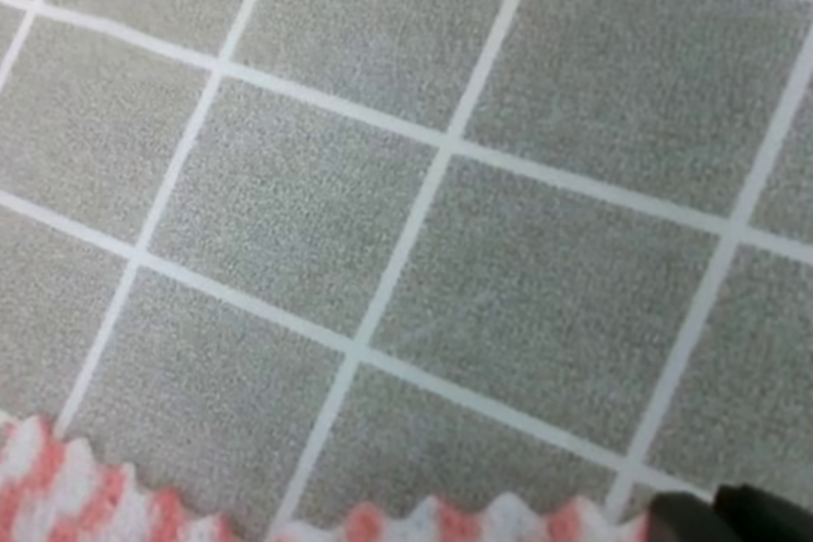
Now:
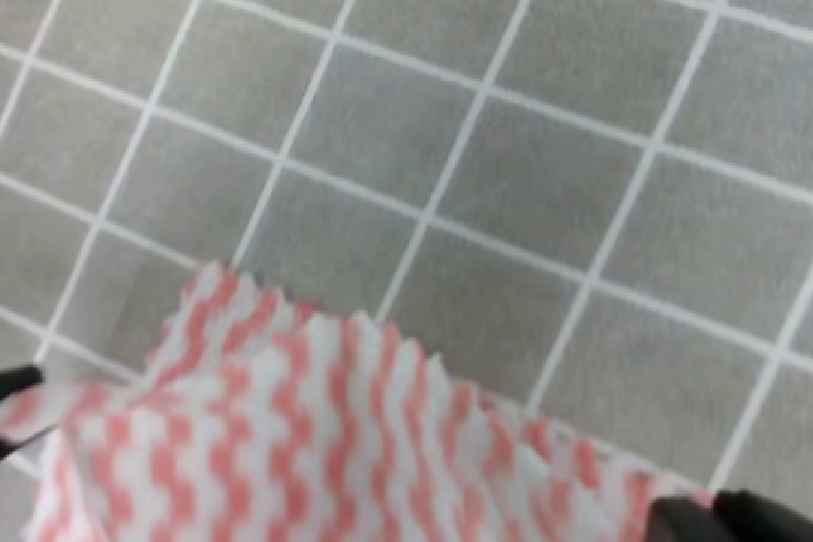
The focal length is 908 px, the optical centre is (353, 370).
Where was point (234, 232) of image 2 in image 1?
[64, 371]
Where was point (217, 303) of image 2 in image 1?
[35, 484]
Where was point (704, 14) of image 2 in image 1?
[812, 9]
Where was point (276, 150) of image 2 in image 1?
[128, 243]
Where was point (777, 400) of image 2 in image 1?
out of view
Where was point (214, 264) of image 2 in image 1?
[33, 423]
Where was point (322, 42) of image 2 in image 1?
[198, 77]
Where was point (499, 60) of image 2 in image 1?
[469, 96]
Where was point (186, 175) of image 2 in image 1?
out of view
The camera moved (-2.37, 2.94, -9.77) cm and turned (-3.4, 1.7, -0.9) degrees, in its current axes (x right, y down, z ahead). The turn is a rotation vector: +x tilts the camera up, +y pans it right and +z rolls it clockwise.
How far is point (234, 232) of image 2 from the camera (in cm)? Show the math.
Match in image 1: (64, 371)
Lens distortion: small
Without the rotation = (64, 371) rotated by (3.4, -1.7, 0.9) degrees = (34, 312)
Shift in x = 34 - 234 = -200 px
Pixels from centre = 34 - 353 = -319 px
Depth = (focal length · move right - pixels from centre · move ahead) / shift = (908 · (-2.37) - (-319) · (-9.77)) / (-200) = (-2151.96 - 3116.63) / (-200) = -5268.59 / (-200) = 26.3 cm
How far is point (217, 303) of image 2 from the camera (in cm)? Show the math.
Match in image 1: (35, 484)
Lens distortion: small
Without the rotation = (35, 484) rotated by (3.4, -1.7, 0.9) degrees = (5, 425)
Shift in x = 5 - 217 = -212 px
Pixels from centre = 5 - 353 = -348 px
Depth = (focal length · move right - pixels from centre · move ahead) / shift = (908 · (-2.37) - (-348) · (-9.77)) / (-212) = (-2151.96 - 3399.96) / (-212) = -5551.92 / (-212) = 26.2 cm
